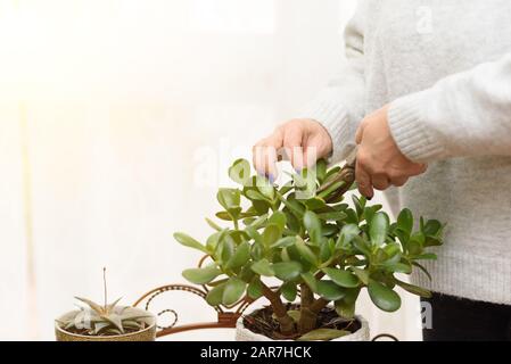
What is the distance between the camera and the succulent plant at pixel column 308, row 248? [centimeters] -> 105.9
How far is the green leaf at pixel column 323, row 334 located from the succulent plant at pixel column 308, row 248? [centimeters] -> 10.3
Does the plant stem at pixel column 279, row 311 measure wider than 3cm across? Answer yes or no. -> No.
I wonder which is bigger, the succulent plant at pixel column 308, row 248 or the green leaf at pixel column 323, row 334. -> succulent plant
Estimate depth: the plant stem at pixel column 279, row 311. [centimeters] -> 112.5
